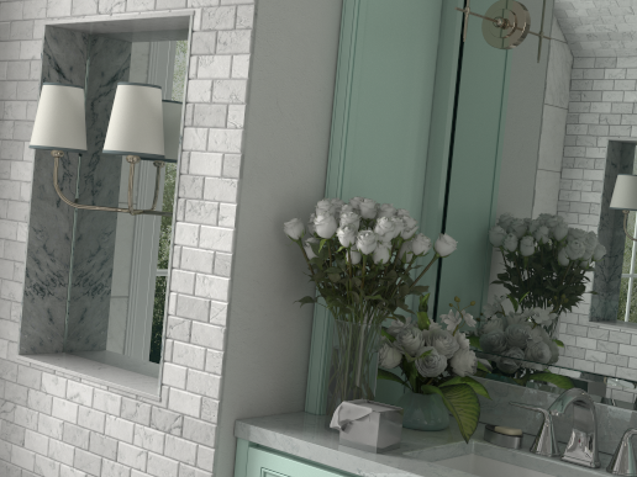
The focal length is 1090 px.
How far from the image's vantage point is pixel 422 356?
3053 millimetres

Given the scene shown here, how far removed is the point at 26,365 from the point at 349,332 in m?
1.19

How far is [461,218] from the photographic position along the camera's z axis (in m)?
3.42

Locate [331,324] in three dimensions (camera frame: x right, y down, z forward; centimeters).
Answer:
(4, 25, 319)

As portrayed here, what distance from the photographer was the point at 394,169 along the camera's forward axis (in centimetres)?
336

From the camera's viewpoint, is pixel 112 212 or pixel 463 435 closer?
pixel 463 435

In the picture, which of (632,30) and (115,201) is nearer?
(632,30)

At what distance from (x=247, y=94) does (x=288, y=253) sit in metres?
0.48

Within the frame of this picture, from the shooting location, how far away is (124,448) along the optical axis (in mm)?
3191

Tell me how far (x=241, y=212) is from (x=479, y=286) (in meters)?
0.84

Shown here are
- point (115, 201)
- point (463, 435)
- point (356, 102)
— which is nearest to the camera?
point (463, 435)

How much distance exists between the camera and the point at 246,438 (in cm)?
298

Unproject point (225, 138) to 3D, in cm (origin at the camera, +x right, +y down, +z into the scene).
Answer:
(-25, -27, 296)

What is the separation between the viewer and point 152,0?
3163 mm

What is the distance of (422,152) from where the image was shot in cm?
346

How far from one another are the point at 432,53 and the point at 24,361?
1.64 metres

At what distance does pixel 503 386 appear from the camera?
329cm

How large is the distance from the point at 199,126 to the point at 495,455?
1.22 meters

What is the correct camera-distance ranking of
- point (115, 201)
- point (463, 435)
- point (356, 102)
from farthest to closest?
point (115, 201)
point (356, 102)
point (463, 435)

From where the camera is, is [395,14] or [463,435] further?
[395,14]

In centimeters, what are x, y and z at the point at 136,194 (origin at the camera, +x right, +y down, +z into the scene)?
(-58, -14, 346)

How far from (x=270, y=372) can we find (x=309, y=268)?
1.05 ft

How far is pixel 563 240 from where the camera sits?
10.5ft
